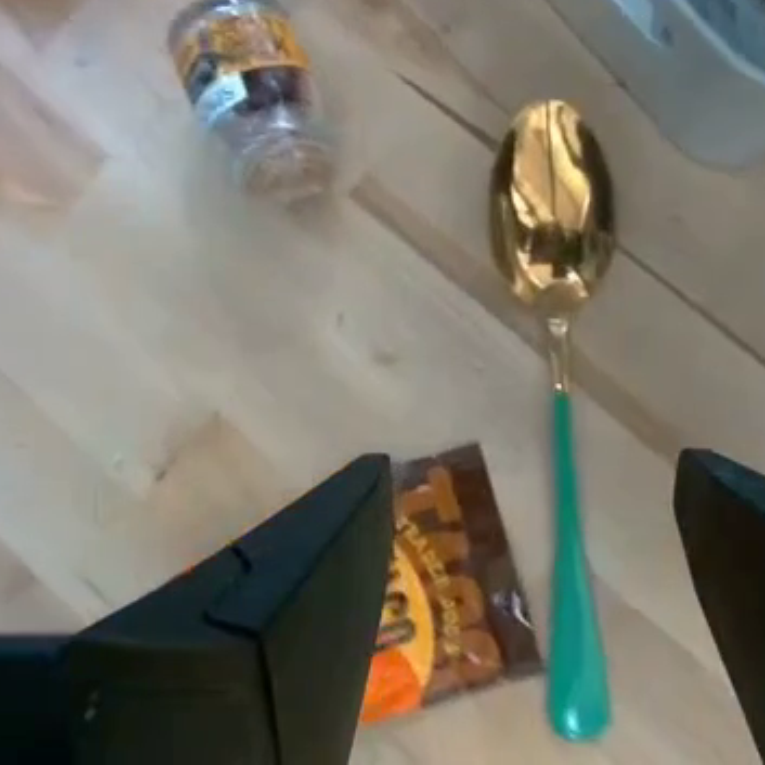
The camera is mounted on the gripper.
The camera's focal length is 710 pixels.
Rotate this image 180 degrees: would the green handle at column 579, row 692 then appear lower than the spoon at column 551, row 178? No
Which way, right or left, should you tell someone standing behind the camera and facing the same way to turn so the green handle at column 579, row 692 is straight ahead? Right
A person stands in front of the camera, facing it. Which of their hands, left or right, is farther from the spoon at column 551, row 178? Right
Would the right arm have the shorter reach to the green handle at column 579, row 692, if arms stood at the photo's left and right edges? Yes
